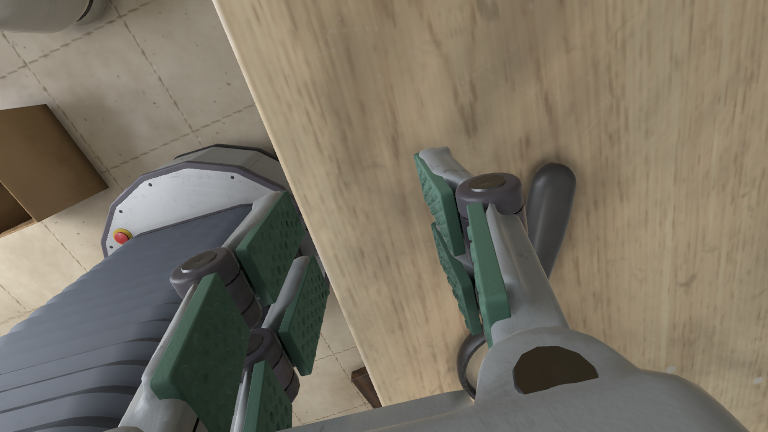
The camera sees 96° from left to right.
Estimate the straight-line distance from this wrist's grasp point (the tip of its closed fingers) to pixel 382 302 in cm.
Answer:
11.4

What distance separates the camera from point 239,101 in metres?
1.007

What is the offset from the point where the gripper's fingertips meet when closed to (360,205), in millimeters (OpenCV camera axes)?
(-8, -18, 76)

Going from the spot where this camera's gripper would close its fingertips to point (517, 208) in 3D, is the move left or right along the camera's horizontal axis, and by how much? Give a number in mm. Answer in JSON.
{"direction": "right", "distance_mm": 37}

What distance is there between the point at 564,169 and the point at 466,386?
0.164m

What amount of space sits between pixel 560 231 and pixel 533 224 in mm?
16

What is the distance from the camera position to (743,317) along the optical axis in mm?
251

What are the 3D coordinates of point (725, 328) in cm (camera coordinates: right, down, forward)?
(24.9, 8.2, 25.5)

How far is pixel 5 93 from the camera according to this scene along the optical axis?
97.4 cm

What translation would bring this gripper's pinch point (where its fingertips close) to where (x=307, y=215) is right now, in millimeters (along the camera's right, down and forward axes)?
(-39, -12, 77)

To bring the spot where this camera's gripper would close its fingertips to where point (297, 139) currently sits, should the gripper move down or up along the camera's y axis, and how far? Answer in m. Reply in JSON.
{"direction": "up", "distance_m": 0.053}

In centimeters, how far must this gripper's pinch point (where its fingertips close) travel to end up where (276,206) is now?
3.6

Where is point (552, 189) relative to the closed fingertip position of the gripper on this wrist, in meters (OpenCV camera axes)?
(0.095, -0.026, 0.057)

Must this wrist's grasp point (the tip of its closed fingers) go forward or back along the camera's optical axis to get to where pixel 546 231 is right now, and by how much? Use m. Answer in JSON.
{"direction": "forward", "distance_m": 0.068}

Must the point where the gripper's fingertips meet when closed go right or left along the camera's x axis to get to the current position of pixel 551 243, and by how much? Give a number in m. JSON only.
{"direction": "right", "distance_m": 0.101}

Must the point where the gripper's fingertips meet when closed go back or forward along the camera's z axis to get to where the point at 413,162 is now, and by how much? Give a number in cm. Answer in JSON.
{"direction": "forward", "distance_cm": 6.6}

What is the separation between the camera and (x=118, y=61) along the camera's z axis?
0.953 m

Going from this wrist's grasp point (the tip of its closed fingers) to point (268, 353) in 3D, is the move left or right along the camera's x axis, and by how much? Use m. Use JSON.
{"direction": "left", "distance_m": 0.027}

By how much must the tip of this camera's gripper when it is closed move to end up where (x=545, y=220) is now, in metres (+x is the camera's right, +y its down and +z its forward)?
(0.095, -0.009, 0.065)
